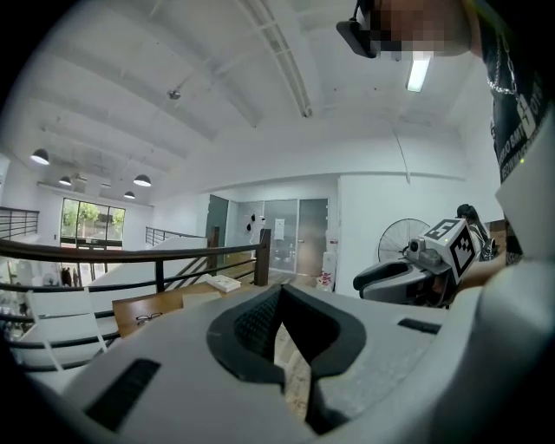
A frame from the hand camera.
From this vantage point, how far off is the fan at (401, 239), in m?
~1.30m.
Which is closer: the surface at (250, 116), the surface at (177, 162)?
The surface at (250, 116).
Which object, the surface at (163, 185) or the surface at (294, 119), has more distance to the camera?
The surface at (163, 185).
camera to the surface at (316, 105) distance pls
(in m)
~1.89m.
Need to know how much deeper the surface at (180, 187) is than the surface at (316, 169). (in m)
~1.76m.
